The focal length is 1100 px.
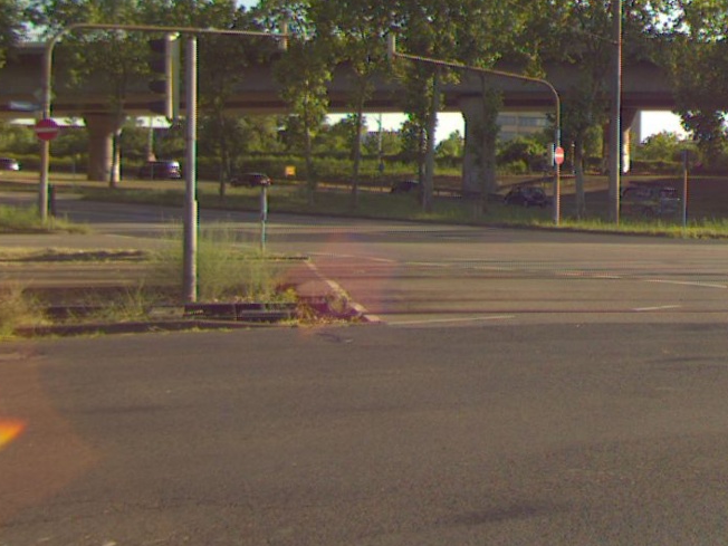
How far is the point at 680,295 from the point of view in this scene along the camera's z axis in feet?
46.6

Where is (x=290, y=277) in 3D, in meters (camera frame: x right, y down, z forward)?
(-0.97, 0.05, 16.64)

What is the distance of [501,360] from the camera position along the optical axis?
903 centimetres

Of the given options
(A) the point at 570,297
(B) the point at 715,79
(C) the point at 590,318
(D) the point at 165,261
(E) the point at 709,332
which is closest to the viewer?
(E) the point at 709,332

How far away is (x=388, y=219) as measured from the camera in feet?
128

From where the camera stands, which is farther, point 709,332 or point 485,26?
point 485,26

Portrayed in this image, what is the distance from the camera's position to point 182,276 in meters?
15.9

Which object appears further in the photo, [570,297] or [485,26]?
[485,26]

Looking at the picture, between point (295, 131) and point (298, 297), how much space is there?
39793mm

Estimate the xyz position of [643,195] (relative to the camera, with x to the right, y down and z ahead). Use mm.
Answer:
(15597, -4072, 60654)

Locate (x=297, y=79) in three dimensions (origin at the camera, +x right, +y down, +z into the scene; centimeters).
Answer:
(-293, -857, 5270)

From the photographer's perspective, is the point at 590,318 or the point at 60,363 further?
the point at 590,318

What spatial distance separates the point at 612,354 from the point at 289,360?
2549mm

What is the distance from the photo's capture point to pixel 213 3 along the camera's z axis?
55660 mm

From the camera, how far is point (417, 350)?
31.2ft

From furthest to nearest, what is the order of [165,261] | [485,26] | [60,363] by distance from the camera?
[485,26], [165,261], [60,363]

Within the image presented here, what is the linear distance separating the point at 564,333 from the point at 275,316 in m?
3.26

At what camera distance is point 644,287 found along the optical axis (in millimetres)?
15381

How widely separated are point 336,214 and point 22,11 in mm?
48252

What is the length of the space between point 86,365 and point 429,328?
343cm

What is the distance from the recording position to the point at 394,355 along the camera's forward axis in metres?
9.21

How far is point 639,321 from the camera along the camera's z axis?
11562 mm

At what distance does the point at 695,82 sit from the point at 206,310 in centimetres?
6169
